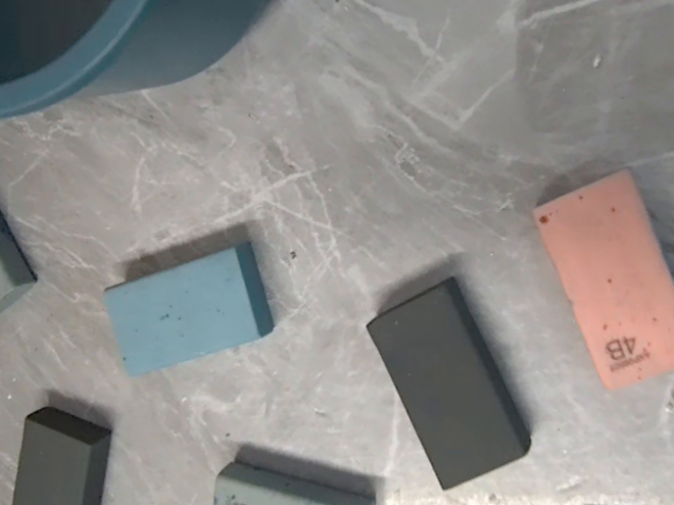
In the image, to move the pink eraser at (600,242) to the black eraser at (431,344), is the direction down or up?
down
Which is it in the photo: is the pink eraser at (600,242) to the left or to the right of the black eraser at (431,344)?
right
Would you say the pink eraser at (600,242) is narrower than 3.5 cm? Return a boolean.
true
